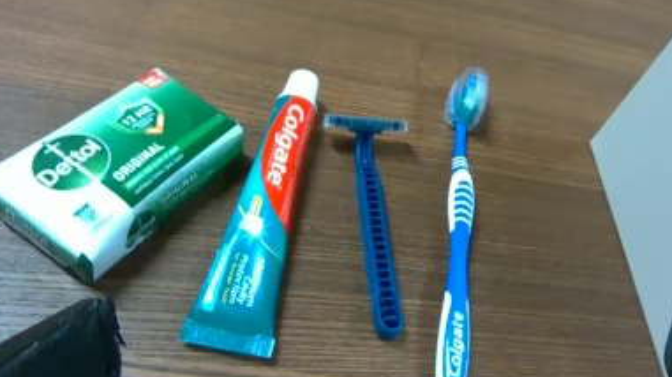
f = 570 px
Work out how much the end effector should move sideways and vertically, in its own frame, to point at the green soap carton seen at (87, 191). 11.6 centimeters left and 4.4 centimeters down
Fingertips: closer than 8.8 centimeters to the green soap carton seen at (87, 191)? no
